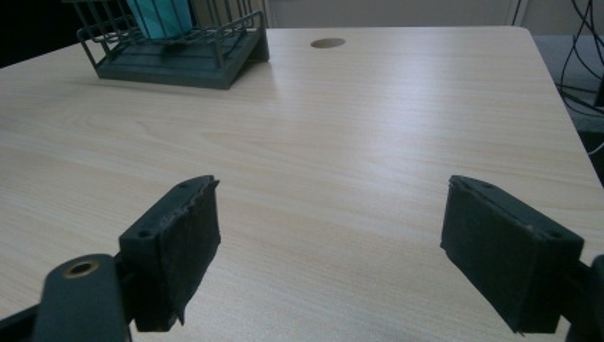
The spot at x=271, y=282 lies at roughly 14.7 centimetres from the camera.
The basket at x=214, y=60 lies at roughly 35.2 centimetres from the camera.
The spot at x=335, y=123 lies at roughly 25.9 centimetres from the camera.
